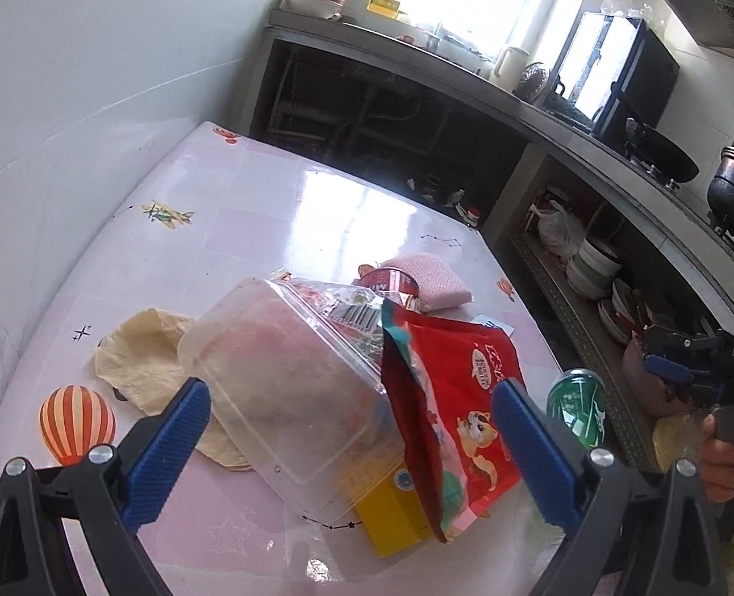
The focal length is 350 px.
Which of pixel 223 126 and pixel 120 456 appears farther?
pixel 223 126

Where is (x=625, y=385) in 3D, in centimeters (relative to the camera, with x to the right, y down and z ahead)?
(63.5, 21.6, 66.2)

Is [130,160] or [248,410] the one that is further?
[130,160]

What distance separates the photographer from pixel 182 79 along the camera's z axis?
42.4 centimetres

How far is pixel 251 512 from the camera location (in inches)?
7.03

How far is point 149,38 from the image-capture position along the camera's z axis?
0.862 ft

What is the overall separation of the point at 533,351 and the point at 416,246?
223mm

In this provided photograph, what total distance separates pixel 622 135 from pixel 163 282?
137.3 cm

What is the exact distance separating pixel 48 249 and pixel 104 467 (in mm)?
306

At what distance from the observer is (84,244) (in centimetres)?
29.9

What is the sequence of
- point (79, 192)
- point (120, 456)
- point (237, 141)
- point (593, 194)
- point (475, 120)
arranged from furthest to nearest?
1. point (475, 120)
2. point (593, 194)
3. point (237, 141)
4. point (79, 192)
5. point (120, 456)

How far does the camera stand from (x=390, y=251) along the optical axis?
465 millimetres

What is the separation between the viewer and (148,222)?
324 millimetres

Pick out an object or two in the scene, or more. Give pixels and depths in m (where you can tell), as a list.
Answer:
- red pouch (461, 404): 0.217 m
- pink table (255, 223): 0.399 m
- flatbread (142, 353): 0.218 m
- clear tub (283, 387)
- yellow box (393, 515): 0.186 m

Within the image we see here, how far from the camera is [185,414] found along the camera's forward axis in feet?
0.29

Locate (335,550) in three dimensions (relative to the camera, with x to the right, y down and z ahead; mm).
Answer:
(-17, 160, 178)

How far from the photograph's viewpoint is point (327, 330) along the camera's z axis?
7.79 inches

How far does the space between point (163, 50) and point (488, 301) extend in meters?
0.56
